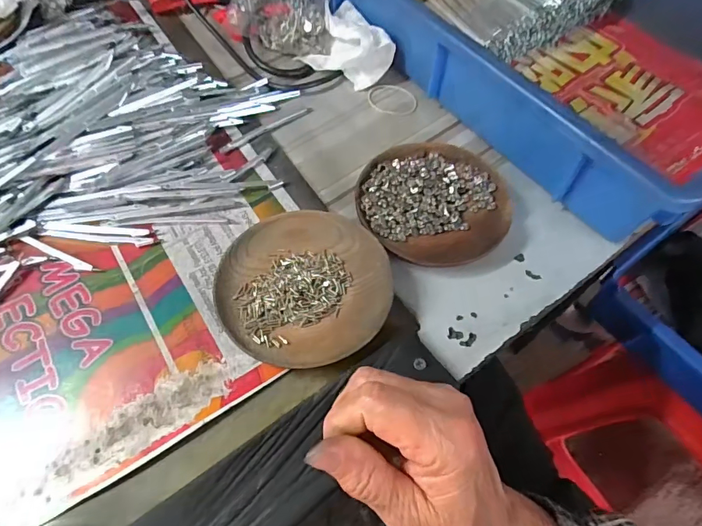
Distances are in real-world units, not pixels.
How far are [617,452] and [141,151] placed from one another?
3.244 feet

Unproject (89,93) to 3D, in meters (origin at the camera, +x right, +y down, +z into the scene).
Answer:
(-0.210, -0.136, 0.347)

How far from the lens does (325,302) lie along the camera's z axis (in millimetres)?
290

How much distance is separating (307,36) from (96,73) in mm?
192

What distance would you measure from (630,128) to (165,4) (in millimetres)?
485

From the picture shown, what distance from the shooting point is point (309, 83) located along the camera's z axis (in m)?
0.413

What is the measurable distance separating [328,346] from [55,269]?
8.09 inches

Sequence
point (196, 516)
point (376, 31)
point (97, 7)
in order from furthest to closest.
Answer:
point (97, 7)
point (376, 31)
point (196, 516)

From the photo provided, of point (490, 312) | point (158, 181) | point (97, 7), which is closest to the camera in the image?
point (490, 312)

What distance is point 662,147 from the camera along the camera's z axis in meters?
0.381

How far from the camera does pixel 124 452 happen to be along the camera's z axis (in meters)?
0.245

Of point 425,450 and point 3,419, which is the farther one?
point 3,419

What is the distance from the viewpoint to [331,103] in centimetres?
40.6

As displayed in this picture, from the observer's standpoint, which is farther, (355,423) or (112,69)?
(112,69)

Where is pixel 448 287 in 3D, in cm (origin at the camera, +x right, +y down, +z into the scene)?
(6.9, 1.7, 30.7)

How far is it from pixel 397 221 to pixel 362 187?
0.039 meters

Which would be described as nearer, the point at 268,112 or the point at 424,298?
the point at 424,298

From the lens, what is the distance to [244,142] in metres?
0.373

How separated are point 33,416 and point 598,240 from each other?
401 mm

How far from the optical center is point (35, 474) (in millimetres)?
238

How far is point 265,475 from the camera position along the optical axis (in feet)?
0.775

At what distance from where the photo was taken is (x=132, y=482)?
0.242 metres

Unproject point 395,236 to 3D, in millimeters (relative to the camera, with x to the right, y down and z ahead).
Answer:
(33, -19, 317)
